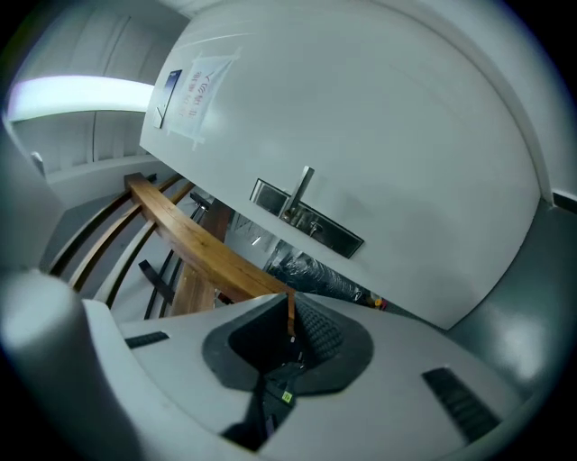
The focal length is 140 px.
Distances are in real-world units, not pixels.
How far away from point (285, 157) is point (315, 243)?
0.832 feet

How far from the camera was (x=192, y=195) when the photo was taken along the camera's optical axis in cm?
305.2

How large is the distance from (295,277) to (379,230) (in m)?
0.891

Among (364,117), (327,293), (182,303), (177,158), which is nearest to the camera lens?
(364,117)

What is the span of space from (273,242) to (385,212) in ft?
9.895

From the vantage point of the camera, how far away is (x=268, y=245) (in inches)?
126.65

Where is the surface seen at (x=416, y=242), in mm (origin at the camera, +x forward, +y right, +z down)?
(306, 360, 39)

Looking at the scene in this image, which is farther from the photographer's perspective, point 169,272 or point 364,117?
point 169,272

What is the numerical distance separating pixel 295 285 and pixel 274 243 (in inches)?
85.89

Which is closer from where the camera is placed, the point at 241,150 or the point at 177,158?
the point at 241,150

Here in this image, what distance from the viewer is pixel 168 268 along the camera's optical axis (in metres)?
1.647

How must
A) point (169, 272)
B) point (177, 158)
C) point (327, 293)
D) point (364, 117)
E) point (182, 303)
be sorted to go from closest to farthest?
point (364, 117) < point (177, 158) < point (182, 303) < point (327, 293) < point (169, 272)

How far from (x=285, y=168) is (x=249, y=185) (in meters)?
0.121

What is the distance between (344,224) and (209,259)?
596mm

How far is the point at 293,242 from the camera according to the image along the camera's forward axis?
412 millimetres

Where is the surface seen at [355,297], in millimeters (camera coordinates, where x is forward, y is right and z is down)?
(1073, 587, 614)

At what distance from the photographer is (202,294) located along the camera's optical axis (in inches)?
22.37

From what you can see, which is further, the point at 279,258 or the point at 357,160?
the point at 279,258

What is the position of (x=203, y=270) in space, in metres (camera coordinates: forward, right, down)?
(0.600, -0.433, 0.209)

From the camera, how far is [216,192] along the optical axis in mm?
422

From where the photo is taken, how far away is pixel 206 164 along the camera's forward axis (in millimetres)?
397

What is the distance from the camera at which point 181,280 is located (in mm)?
566

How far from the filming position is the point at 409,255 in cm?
32.3
